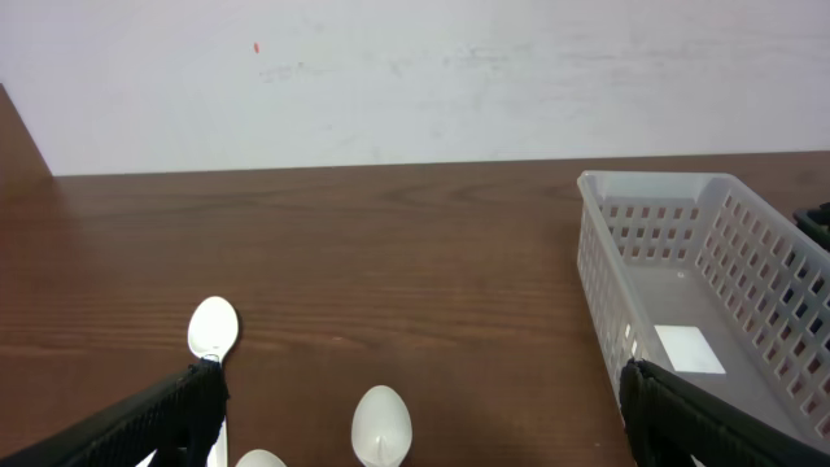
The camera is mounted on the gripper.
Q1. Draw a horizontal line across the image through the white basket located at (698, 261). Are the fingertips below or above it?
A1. below

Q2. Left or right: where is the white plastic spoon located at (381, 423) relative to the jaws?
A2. left

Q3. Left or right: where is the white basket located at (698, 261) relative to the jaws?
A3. right

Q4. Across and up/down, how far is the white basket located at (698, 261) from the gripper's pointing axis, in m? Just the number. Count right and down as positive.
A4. 0.250, 0.113

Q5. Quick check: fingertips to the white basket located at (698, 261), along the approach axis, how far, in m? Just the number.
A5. 0.253

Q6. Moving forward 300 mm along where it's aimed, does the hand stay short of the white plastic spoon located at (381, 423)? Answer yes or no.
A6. no

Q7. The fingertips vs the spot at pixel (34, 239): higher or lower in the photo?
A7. lower

